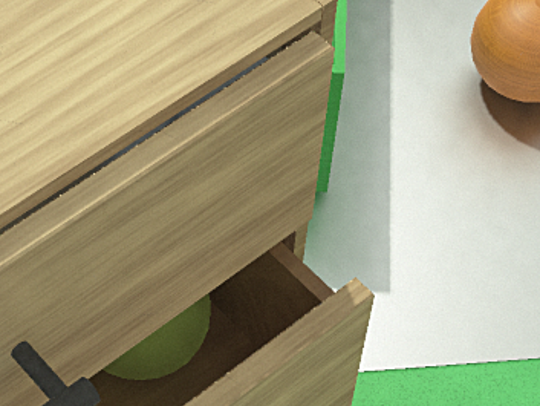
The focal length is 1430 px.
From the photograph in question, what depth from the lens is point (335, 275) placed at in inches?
36.35

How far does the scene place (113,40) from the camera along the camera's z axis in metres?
0.526

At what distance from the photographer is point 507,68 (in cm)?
97.0

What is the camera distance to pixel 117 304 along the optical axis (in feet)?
1.820

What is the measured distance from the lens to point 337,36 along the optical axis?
882mm
